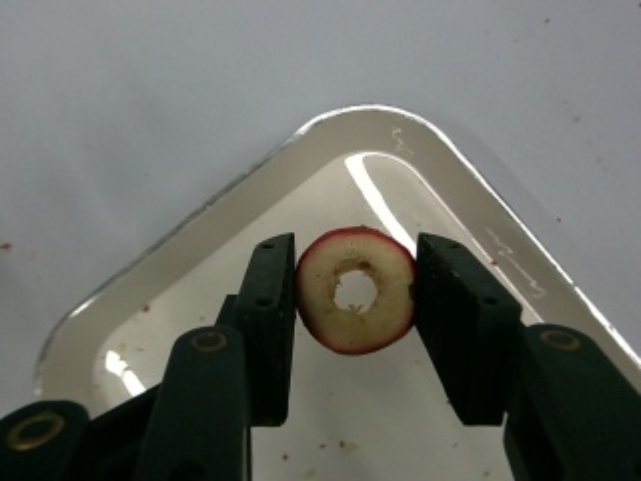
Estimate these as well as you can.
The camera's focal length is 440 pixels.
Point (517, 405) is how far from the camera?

6.7cm.

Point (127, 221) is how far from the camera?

15.6cm.

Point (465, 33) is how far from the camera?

14.6cm.

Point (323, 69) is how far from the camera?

15.2cm.

